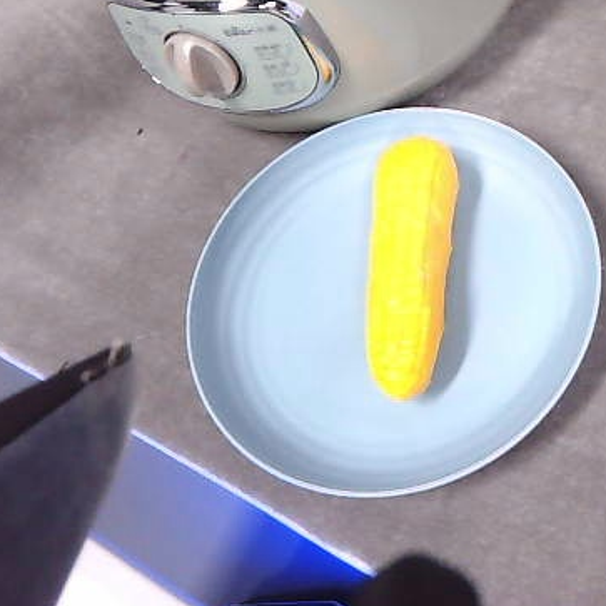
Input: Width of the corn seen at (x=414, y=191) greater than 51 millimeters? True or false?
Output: False
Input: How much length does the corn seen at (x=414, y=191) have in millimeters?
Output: Roughly 130 millimeters
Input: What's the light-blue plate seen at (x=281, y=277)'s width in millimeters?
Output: Roughly 202 millimeters
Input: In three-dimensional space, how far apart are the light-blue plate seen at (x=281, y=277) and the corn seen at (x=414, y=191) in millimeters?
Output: Roughly 91 millimeters
